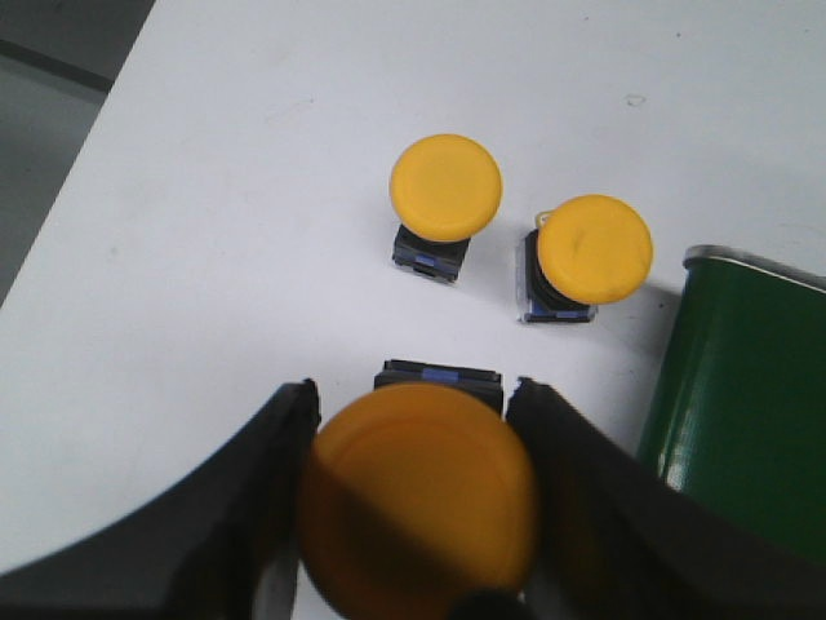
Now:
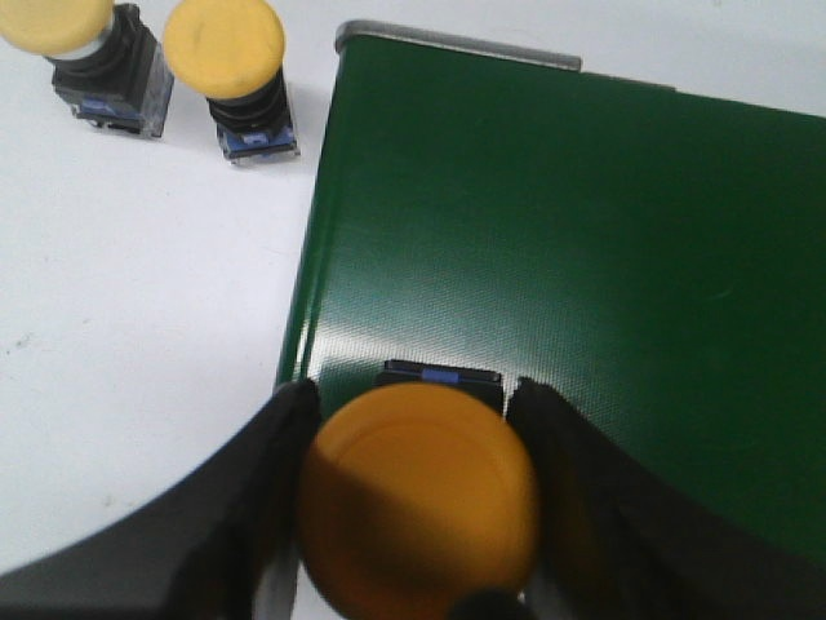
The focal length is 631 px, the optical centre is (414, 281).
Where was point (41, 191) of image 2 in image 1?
[342, 317]
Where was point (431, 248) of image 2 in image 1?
[777, 485]
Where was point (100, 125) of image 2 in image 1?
[404, 266]
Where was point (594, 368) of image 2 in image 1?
out of view
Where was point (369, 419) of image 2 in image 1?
moved
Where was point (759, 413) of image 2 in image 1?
out of view
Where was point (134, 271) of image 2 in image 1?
hidden
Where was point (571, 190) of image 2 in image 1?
out of view
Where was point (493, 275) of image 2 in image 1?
out of view
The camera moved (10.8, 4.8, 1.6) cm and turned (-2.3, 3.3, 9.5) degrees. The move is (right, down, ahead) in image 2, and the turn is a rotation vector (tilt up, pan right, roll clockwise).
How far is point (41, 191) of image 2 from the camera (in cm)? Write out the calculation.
Same point in image 1: (342, 317)
Lens distortion: small
Without the rotation = (342, 317) rotated by (2.3, -3.3, -9.5) degrees = (310, 306)
Disparity in x = 310 - 41 = 269 px
Pixels from centre = 310 - 414 = -104 px
Depth = (focal length × move right - pixels from centre × move ahead) / disparity = (631 × 10.8 - (-104) × 1.6) / 269 = (6814.8 - (-166.4)) / 269 = 6981.2 / 269 = 26.0 cm
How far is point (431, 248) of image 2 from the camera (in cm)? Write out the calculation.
Same point in image 1: (777, 485)
Lens distortion: small
Without the rotation = (777, 485) rotated by (2.3, -3.3, -9.5) degrees = (752, 395)
Disparity in x = 752 - 431 = 321 px
Pixels from centre = 752 - 414 = 338 px
Depth = (focal length × move right - pixels from centre × move ahead) / disparity = (631 × 10.8 - 338 × 1.6) / 321 = (6814.8 - 540.8) / 321 = 6274 / 321 = 19.5 cm
